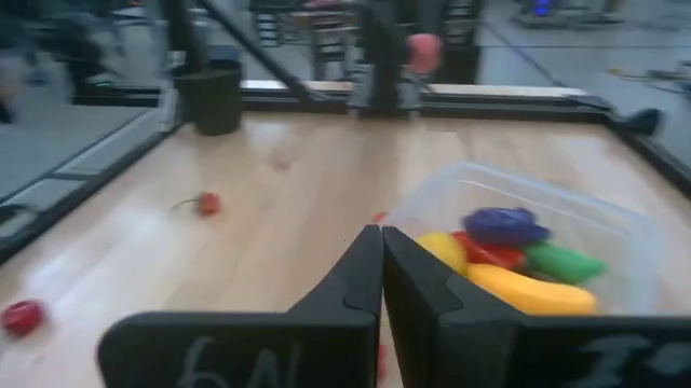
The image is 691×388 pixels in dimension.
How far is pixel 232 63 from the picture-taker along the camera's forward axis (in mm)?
583

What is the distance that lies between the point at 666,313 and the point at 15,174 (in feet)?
9.69

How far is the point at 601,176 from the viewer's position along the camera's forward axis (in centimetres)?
44.6

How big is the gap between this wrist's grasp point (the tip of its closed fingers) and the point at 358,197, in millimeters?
311

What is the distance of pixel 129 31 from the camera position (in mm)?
3864

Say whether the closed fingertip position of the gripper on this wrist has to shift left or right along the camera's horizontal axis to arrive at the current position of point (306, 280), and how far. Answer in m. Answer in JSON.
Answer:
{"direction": "left", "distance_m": 0.045}

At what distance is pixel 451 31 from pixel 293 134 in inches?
11.38

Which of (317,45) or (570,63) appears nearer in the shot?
(317,45)

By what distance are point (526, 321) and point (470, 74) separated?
2566mm

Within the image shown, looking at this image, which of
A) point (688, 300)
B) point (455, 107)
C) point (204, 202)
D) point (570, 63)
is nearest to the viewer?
point (688, 300)

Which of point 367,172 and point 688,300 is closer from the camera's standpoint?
point 688,300

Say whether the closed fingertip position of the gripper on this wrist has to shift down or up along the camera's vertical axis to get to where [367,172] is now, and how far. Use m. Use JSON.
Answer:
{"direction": "up", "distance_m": 0.044}

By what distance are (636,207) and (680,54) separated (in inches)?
189.76

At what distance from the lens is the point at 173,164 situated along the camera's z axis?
501mm

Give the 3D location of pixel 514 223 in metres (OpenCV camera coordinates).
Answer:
(0.143, 0.027, 0.292)

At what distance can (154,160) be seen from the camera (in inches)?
20.17

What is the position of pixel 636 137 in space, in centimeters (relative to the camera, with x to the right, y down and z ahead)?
(42.4, -7.9, 50.1)

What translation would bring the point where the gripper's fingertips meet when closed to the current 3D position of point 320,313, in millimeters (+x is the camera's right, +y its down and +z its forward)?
(-14, 1, -53)

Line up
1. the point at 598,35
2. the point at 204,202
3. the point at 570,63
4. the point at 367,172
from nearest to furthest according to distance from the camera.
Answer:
the point at 204,202, the point at 367,172, the point at 570,63, the point at 598,35

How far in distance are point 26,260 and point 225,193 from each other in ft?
0.66

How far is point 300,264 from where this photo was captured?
331 mm

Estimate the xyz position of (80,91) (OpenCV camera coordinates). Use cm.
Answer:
(-53.0, -20.3, 69.6)

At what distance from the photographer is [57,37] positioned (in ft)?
2.11

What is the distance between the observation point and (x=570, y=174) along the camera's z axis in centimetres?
45.3

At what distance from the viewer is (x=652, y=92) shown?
2.99m

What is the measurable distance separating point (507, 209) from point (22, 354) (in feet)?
1.31

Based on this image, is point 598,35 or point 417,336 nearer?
point 417,336
